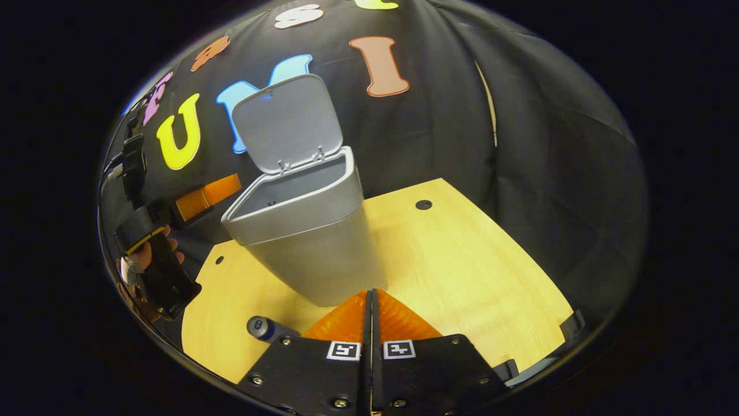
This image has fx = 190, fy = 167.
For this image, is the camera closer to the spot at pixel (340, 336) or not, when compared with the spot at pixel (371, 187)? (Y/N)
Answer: Y
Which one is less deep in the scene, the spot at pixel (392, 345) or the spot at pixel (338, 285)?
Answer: spot at pixel (392, 345)
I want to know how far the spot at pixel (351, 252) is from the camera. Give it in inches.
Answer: 9.2
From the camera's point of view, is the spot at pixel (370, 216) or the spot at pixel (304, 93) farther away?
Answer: spot at pixel (370, 216)
